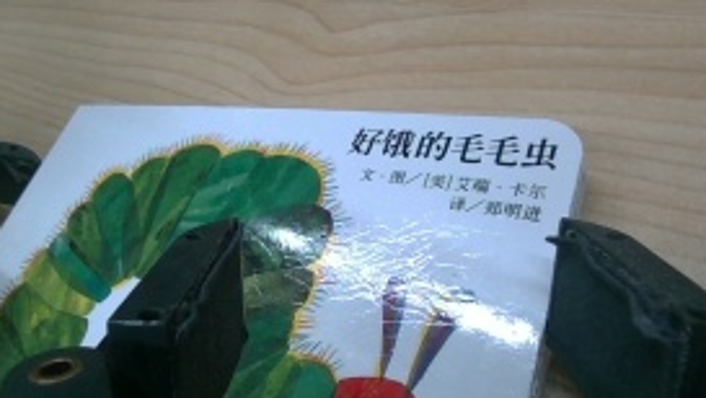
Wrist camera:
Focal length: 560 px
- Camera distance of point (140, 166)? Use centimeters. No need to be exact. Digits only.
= 18
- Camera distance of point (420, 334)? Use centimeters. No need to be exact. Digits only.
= 12
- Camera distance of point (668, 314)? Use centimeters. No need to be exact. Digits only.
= 7
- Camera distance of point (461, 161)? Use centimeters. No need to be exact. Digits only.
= 14
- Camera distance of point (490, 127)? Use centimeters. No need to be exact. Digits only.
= 14
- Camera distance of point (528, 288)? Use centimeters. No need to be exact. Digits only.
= 10
